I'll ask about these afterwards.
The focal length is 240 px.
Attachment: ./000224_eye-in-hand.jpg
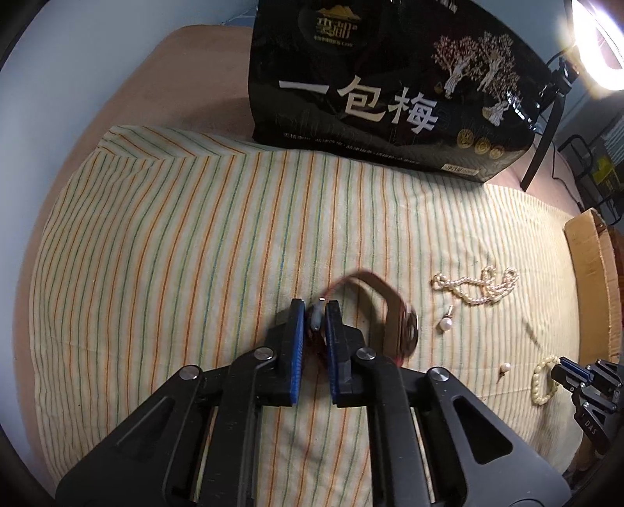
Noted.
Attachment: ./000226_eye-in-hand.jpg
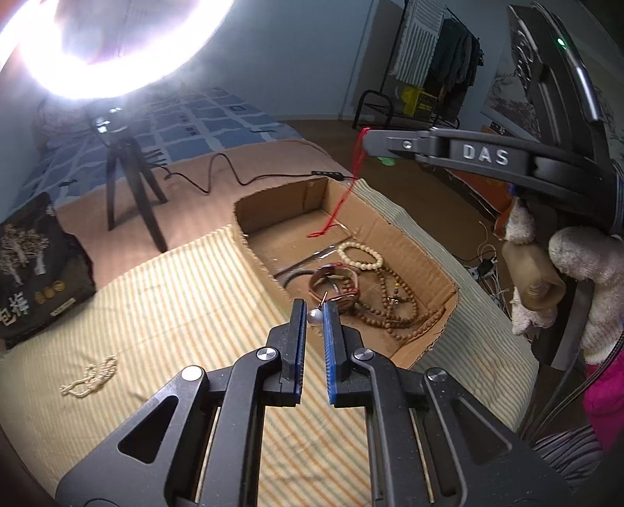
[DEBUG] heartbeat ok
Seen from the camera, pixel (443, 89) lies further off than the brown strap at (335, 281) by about 141.7 centimetres.
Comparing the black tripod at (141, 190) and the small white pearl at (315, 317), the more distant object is the black tripod.
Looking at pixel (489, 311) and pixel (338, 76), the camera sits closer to pixel (489, 311).
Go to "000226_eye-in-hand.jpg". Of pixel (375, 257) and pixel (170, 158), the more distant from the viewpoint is pixel (170, 158).
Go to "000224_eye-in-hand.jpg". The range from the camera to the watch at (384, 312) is 13.5 centimetres.
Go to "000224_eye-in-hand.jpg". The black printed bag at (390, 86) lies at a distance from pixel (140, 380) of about 23.6 centimetres.
